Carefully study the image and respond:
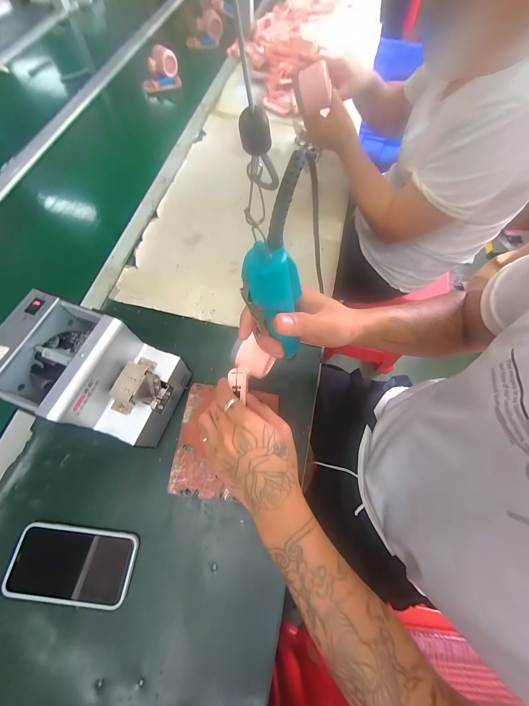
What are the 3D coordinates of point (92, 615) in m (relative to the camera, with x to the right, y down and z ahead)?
(-0.201, 0.306, 0.299)

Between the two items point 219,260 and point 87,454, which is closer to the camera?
point 87,454

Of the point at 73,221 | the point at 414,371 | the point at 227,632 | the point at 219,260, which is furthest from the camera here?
the point at 73,221

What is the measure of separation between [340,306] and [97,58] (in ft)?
5.84

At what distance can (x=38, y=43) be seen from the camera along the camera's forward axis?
936 mm

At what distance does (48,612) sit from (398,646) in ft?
1.24

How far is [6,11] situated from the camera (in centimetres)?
89.9

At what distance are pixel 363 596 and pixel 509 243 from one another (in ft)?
6.78

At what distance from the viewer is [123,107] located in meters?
1.17

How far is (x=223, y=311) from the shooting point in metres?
0.46

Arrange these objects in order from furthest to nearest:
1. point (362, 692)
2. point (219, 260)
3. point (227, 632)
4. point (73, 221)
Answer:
point (73, 221), point (219, 260), point (227, 632), point (362, 692)

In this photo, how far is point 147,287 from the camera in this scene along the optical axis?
0.48 m

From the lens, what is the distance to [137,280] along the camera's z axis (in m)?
0.48

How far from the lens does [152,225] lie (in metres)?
0.53

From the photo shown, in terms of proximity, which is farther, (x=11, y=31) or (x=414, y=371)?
(x=11, y=31)

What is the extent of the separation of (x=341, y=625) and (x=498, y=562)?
14.3 centimetres

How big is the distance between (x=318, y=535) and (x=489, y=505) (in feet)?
0.51

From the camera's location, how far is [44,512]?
34.1 cm

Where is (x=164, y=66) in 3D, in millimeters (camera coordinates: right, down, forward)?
(-283, -811, 725)

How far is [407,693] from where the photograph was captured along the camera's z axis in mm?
207

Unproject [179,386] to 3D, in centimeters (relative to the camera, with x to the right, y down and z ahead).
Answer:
(-13.5, 5.2, 40.2)

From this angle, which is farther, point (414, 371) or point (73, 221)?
point (73, 221)

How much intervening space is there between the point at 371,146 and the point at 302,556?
111.2cm
